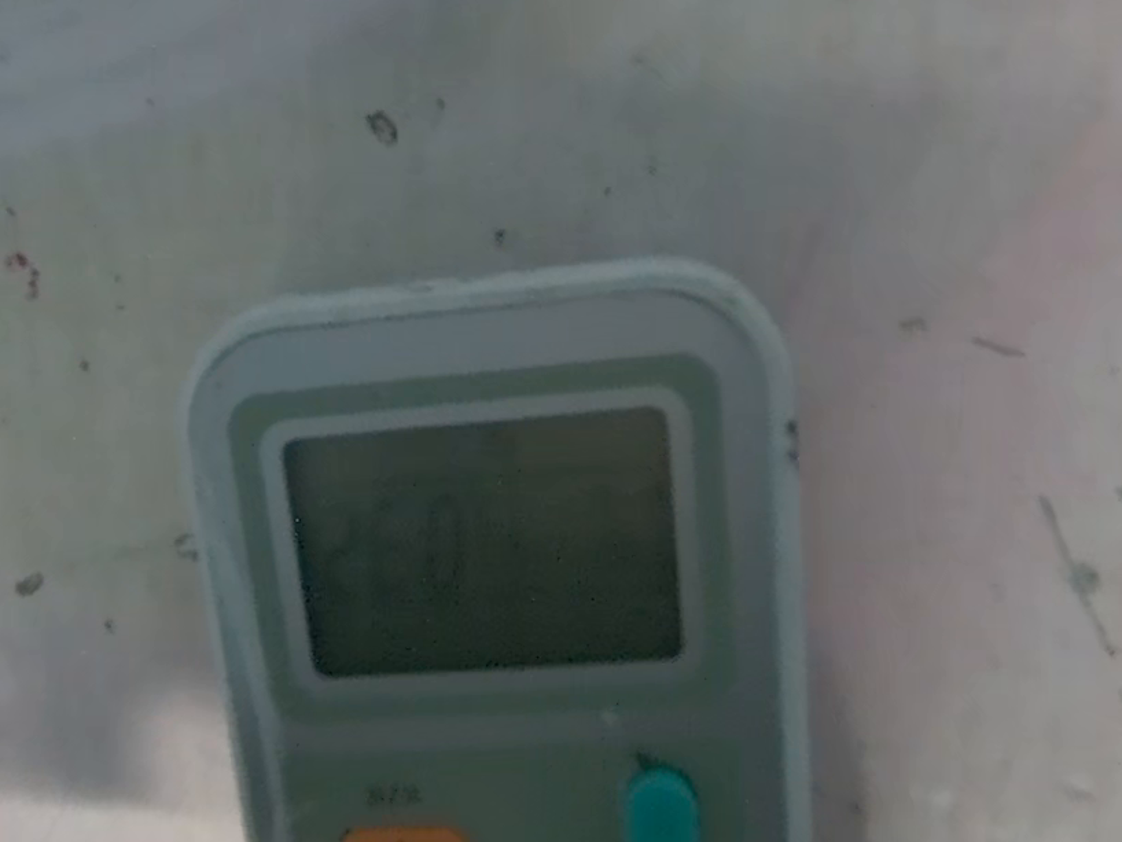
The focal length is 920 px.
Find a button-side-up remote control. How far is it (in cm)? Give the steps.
Position in the image: (506, 720)
Opposite edges: (231, 730), (806, 705)
Size in pixels = √((806 - 231)² + (730 - 705)²) = 576 px
Actual size ≈ 5.5 cm
Distance = focal length × actual size / size in pixels = 920 × 5.5 / 576 = 8.8 cm
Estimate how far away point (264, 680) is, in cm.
9.0
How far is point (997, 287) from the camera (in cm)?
9.0
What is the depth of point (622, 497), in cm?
8.2
